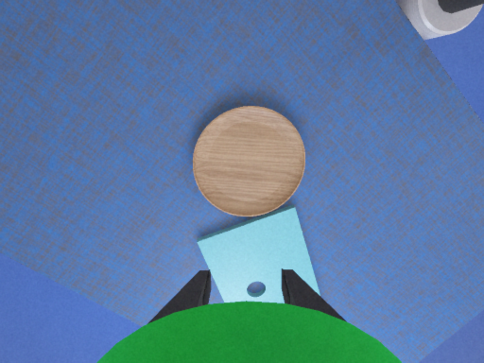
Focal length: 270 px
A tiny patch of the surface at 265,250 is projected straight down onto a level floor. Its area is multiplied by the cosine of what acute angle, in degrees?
0
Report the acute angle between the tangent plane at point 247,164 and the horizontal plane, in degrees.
0
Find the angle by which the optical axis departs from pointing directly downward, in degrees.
20
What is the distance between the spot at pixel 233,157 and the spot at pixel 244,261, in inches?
6
